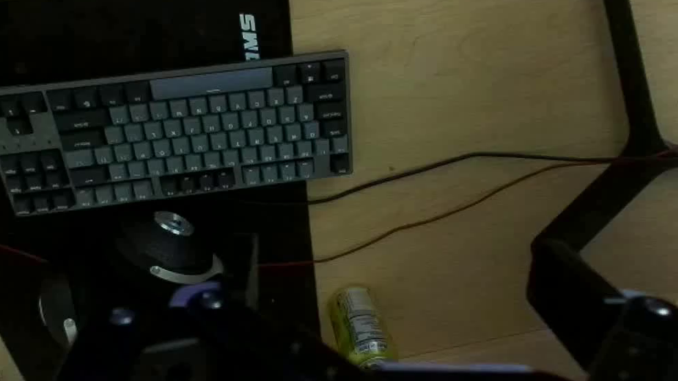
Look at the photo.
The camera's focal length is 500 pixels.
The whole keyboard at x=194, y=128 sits 49.2cm from the camera.
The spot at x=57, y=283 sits 51.5cm from the camera.
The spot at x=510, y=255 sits 69.5cm from the camera.
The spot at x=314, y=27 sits 49.9cm from the camera.
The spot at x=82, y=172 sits 48.8cm from the camera.
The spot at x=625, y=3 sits 54.0cm from the camera.
